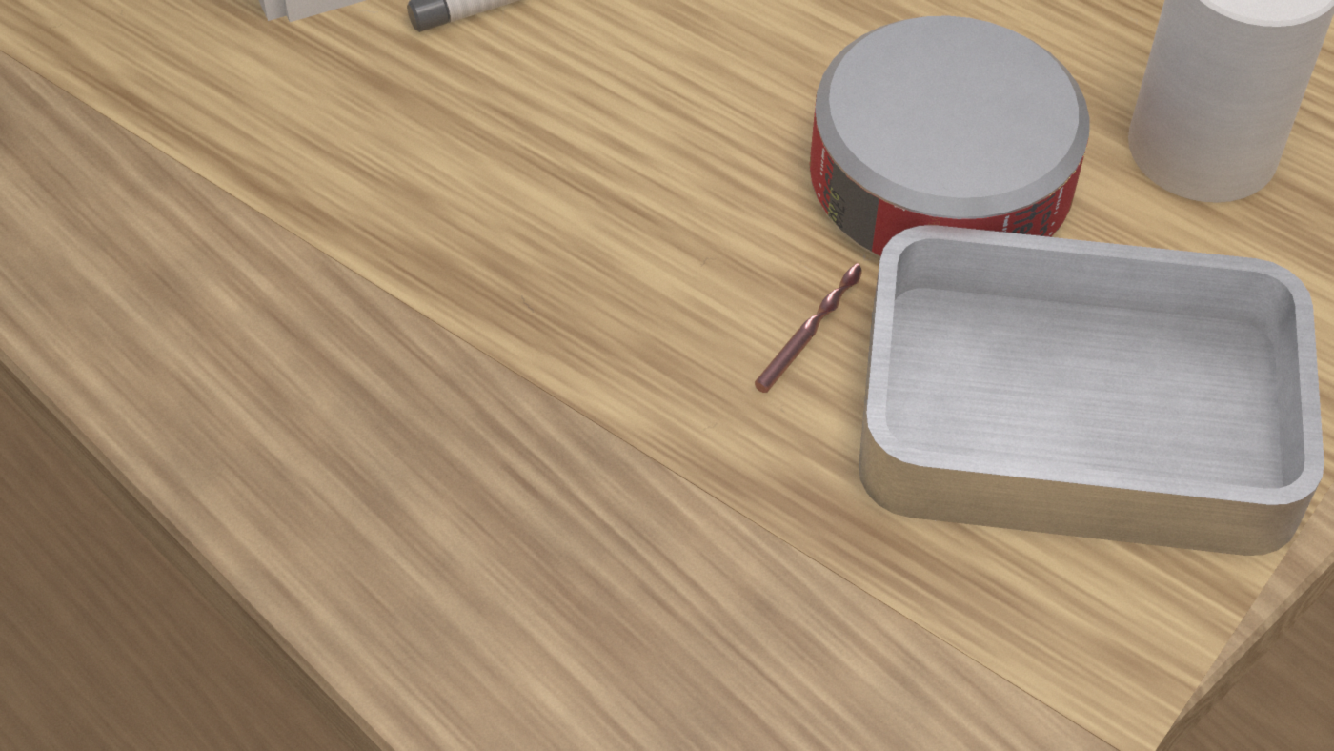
Of the spot at (39, 669) and the can at (946, 132), which has the smaller depth?
=> The can at (946, 132) is closest.
Compute the depth of the tray at (1091, 391) in camera coordinates. Use centimeters.
=> It's roughly 61.6 cm from the lens.
Any idea how far the can at (946, 132) is from the tray at (1091, 391) in centimeters?
=> It's about 9.0 cm.
Guess how far the spot at (54, 704) is from the lens. Use centimeters.
=> The camera is 157.8 cm from the spot at (54, 704).
How far away does the spot at (191, 536) sit from the point where this was shot in centimeters?
=> 58.8 cm from the camera.
Tell me how far into the scene the spot at (1212, 484) sits, measured from the camera. Use centimeters.
=> I'd estimate 56.9 cm.
